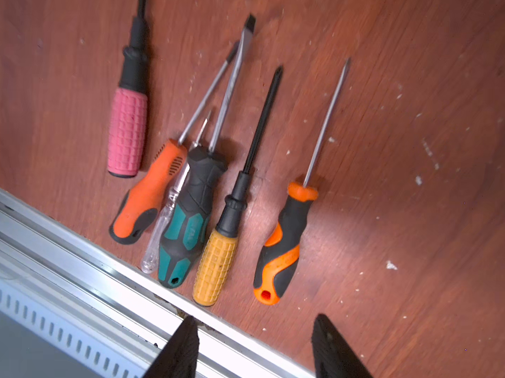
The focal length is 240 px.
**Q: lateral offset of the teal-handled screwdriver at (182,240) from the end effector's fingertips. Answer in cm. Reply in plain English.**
It comes to 5.3 cm to the left.

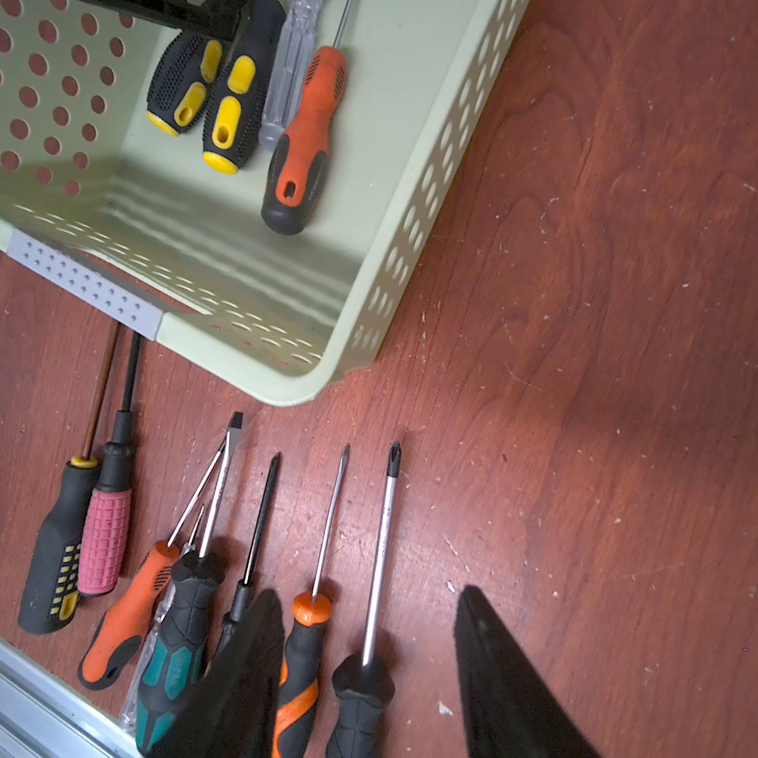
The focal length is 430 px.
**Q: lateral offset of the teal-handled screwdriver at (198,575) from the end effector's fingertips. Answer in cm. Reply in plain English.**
It comes to 9.5 cm to the left.

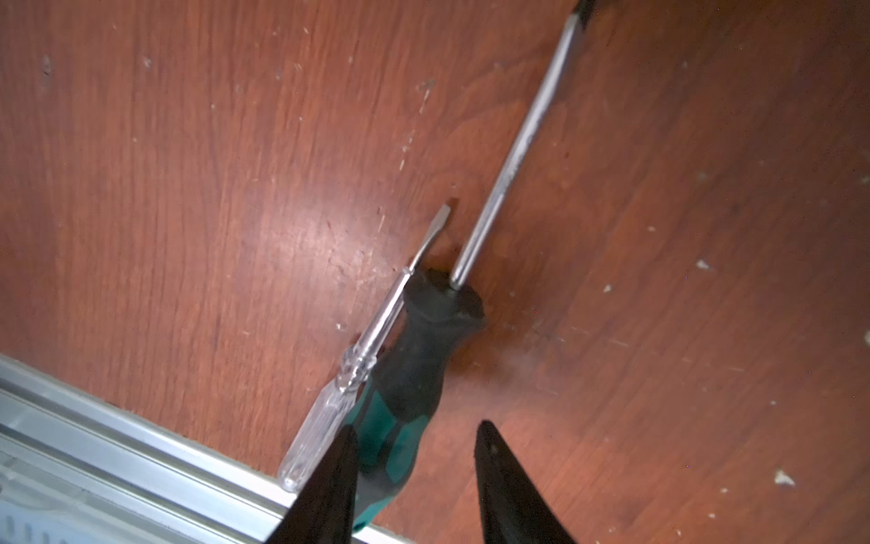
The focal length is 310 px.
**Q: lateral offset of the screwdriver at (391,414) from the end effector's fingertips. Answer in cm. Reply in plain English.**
It comes to 1.1 cm to the left.

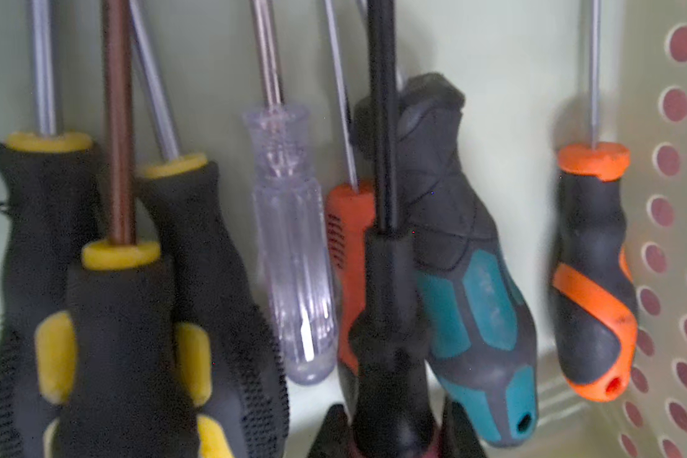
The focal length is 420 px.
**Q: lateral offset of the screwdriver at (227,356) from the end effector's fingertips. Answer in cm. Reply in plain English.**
It comes to 4.1 cm to the left.

